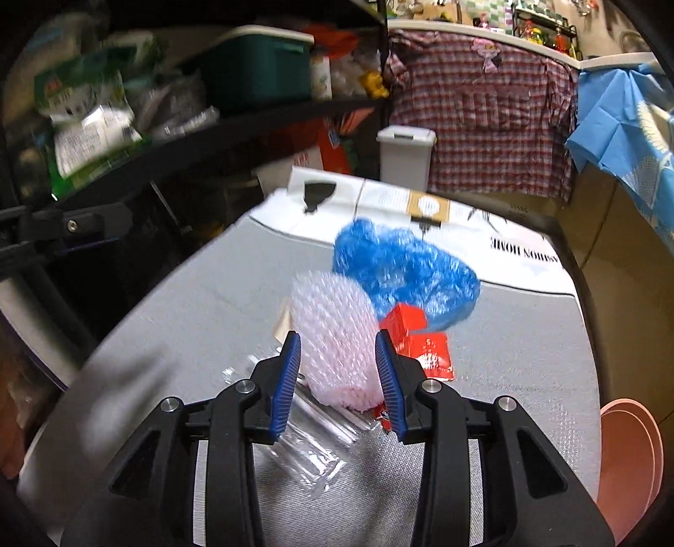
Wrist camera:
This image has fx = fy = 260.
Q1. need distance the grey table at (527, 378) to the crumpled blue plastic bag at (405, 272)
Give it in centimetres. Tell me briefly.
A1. About 14.4 cm apart.

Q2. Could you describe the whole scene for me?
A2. A black gripper with blue fingertips reaches over a grey surface holding a bubble-wrapped bundle, a blue plastic bag, and some red and clear packaging. Dark shelves on the left are crowded with bags and a green tub. At the back, a red checked shirt hangs below a counter beside a white bin.

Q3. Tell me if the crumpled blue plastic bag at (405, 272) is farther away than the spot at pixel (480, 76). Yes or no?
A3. no

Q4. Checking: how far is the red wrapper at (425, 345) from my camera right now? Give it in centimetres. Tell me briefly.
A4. About 14.2 cm from the camera.

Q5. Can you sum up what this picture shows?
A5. A two-fingered gripper with blue tips is held over a grey table scattered with plastic bags and packaging.

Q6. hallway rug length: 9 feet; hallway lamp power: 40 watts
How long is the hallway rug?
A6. The hallway rug is 9 feet long.

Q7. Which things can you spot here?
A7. I can see a crumpled blue plastic bag, a bubble-wrapped bundle, red packaging, clear plastic, a grey table, cluttered shelves, a checked shirt and a pink bucket or bin.

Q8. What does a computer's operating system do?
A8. Manages its hardware and software

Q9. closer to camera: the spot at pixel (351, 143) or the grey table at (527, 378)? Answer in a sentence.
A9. The grey table at (527, 378) is nearer.

